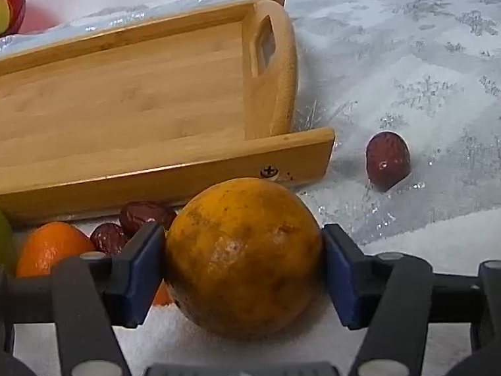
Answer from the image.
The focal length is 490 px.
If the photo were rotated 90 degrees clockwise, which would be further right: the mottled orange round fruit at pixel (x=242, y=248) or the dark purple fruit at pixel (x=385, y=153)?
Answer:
the dark purple fruit
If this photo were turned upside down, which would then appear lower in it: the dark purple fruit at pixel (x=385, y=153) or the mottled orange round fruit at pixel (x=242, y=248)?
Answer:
the dark purple fruit
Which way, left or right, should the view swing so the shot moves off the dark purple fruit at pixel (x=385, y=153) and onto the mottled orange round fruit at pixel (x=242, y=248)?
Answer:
left
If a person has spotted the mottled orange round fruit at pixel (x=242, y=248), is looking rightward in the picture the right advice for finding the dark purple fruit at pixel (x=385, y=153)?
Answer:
yes
